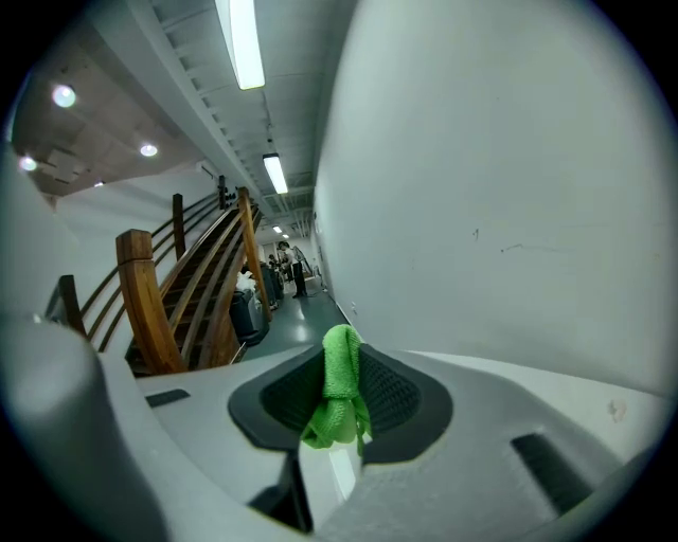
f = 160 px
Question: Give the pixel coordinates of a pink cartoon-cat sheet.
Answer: pink cartoon-cat sheet not visible

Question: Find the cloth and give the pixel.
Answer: (340, 386)

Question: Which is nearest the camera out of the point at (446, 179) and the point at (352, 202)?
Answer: point at (446, 179)

